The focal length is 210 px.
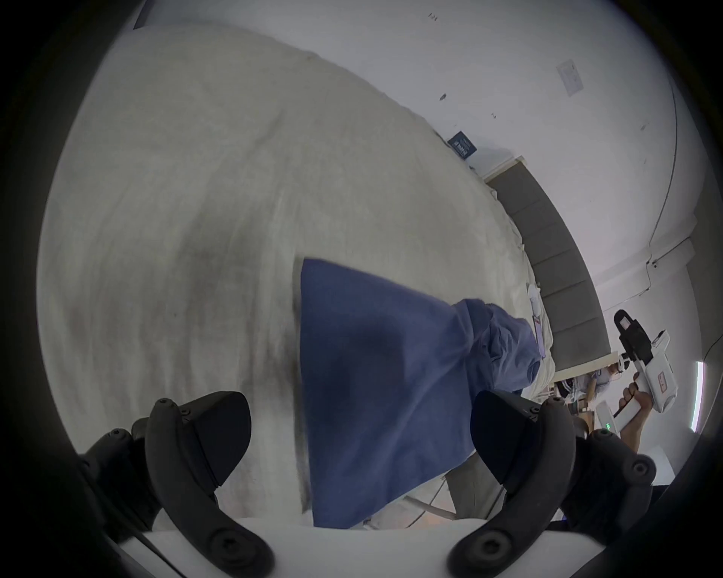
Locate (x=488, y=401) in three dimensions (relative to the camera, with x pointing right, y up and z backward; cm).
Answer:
(5.5, -4.9, -7.4)

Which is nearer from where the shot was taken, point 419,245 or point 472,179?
point 419,245

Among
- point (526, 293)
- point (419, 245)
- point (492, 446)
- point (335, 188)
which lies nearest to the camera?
point (492, 446)

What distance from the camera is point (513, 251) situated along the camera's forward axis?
0.683 metres

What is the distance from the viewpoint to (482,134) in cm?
86.4

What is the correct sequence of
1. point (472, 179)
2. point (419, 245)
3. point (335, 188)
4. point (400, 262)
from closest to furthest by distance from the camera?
point (335, 188) < point (400, 262) < point (419, 245) < point (472, 179)

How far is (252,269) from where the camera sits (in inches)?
4.66

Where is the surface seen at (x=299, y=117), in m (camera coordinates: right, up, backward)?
(-0.075, 0.208, -0.196)

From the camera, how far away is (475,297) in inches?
12.31

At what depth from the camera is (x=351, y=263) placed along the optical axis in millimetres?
171

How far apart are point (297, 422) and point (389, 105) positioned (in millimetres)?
802

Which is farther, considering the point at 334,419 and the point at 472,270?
the point at 472,270

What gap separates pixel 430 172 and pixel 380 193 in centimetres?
23.9

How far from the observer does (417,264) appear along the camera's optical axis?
0.758 ft

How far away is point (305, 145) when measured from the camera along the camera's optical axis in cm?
18.4

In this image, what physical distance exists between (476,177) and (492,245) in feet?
2.118

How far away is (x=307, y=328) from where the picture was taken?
129 millimetres

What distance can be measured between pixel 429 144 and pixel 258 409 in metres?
0.722

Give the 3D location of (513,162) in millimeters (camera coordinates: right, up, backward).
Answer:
(920, 774, -933)

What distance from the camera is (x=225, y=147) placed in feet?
0.414

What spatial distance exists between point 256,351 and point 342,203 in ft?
0.483

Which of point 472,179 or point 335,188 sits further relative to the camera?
point 472,179

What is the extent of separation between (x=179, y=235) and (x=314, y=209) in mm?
105
